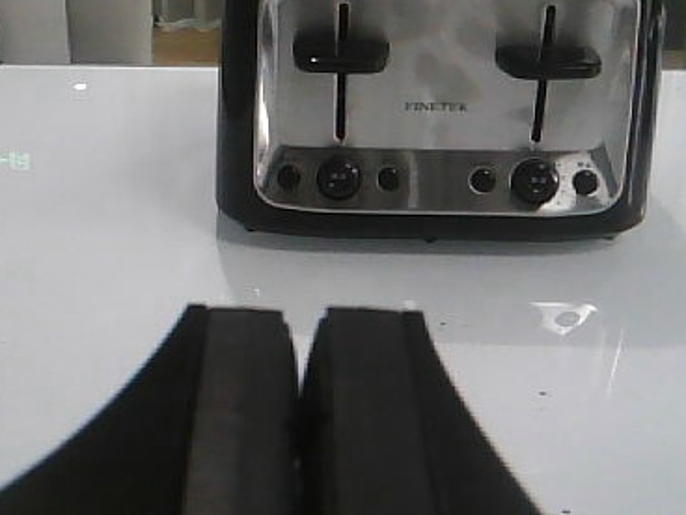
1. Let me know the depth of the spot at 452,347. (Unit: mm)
479 mm
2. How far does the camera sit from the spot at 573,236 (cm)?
56.9 cm
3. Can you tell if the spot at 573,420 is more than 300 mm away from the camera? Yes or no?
Yes
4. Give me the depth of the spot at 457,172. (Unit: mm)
551 mm
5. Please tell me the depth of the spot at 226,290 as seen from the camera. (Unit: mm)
530 mm
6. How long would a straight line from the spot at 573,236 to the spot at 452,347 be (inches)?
5.4 in
